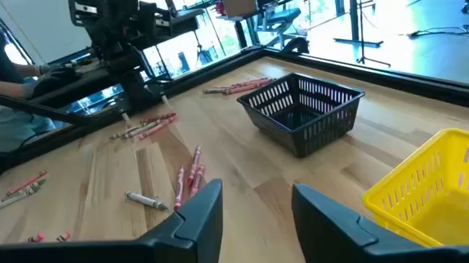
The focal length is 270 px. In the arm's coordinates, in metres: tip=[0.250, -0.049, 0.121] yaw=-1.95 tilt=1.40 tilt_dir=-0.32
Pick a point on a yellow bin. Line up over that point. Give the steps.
Yellow bin: pixel (431, 201)
Spot straight below the gripper: below the picture
Gap right in the picture ≈ 0.122 m
Gap up in the picture ≈ 0.087 m
Picture right, in the arm's axes = (cos(yaw), sin(yaw)) = (cos(-1.95), sin(-1.95)) = (-0.370, -0.929)
Picture up, in the arm's axes = (-sin(yaw), cos(yaw)) = (0.929, -0.370)
Move = gap right · picture right + gap up · picture up = 0.122 · (-0.370, -0.929) + 0.087 · (0.929, -0.370) = (0.036, -0.146) m
Goal = tip + move = (0.250, -0.049) + (0.036, -0.146) = (0.286, -0.195) m
Distance to move = √(0.036² + (-0.146)²) = 0.150 m
Already lined up (within 0.02 m)? 0.150 ≥ 0.02, so no
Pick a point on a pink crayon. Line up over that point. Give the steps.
Pink crayon: pixel (198, 148)
Spot straight below the gripper: below the picture
Gap right in the picture ≈ -0.120 m
Gap up in the picture ≈ 0.286 m
Picture right, in the arm's axes = (cos(yaw), sin(yaw)) = (cos(-1.95), sin(-1.95)) = (-0.370, -0.929)
Picture up, in the arm's axes = (-sin(yaw), cos(yaw)) = (0.929, -0.370)
Move = gap right · picture right + gap up · picture up = -0.120 · (-0.370, -0.929) + 0.286 · (0.929, -0.370) = (0.310, 0.006) m
Goal = tip + move = (0.250, -0.049) + (0.310, 0.006) = (0.560, -0.043) m
Distance to move = √(0.310² + 0.006²) = 0.310 m
Already lined up (within 0.02 m)? 0.310 ≥ 0.02, so no
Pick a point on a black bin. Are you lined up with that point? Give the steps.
Black bin: pixel (302, 109)
Spot straight below the gripper: below the picture
Gap right in the picture ≈ 0.057 m
Gap up in the picture ≈ 0.319 m
Picture right, in the arm's axes = (cos(yaw), sin(yaw)) = (cos(-1.95), sin(-1.95)) = (-0.370, -0.929)
Picture up, in the arm's axes = (-sin(yaw), cos(yaw)) = (0.929, -0.370)
Move = gap right · picture right + gap up · picture up = 0.057 · (-0.370, -0.929) + 0.319 · (0.929, -0.370) = (0.275, -0.171) m
Goal = tip + move = (0.250, -0.049) + (0.275, -0.171) = (0.525, -0.220) m
Distance to move = √(0.275² + (-0.171)²) = 0.324 m
Lined up (within 0.02 m)? 0.324 ≥ 0.02, so no
